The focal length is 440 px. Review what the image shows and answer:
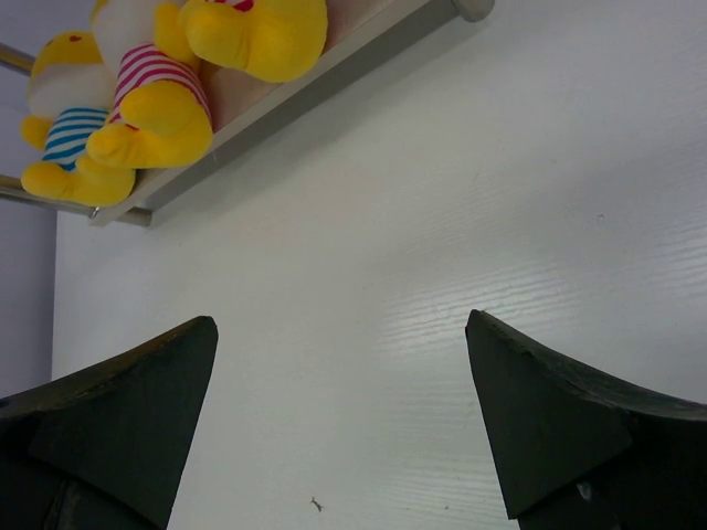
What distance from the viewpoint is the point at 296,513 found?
352 millimetres

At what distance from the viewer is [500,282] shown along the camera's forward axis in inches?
10.77

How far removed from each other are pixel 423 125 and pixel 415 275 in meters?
0.112

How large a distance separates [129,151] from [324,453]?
0.928 ft

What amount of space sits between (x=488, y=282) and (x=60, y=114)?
0.431 metres

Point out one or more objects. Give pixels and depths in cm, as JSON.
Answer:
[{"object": "yellow toys", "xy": [155, 110], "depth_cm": 30.9}, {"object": "table", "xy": [343, 331], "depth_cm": 34.5}]

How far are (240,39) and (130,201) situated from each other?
0.275 meters

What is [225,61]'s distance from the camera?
0.278 meters

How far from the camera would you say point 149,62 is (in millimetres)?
332

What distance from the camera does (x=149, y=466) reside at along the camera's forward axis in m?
0.101

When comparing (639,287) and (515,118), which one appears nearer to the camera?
(639,287)

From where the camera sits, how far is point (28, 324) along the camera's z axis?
2.378ft

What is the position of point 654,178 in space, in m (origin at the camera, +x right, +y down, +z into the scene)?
(0.159, -0.048, 0.230)

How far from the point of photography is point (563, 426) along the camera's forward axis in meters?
0.081

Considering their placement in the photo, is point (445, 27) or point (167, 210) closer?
point (445, 27)

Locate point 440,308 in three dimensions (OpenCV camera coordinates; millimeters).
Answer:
(58, 28, 297)

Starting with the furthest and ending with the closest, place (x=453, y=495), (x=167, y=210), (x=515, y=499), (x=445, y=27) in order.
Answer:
1. (x=167, y=210)
2. (x=445, y=27)
3. (x=453, y=495)
4. (x=515, y=499)

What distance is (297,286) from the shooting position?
1.254ft
